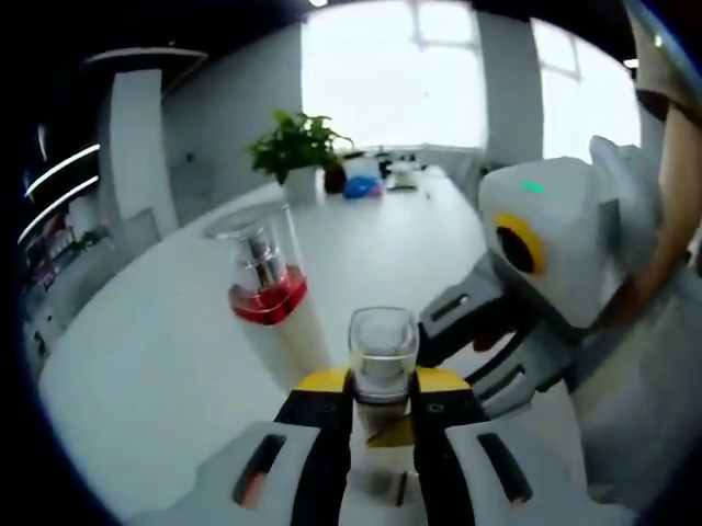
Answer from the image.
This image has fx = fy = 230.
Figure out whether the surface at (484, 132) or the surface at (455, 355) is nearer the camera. the surface at (455, 355)
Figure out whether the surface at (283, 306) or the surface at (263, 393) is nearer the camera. the surface at (283, 306)
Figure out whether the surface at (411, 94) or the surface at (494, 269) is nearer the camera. the surface at (494, 269)
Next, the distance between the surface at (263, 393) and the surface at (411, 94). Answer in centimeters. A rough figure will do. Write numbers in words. two hundred twenty-nine centimetres
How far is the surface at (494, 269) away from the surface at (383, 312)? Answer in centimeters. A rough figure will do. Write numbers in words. eight centimetres
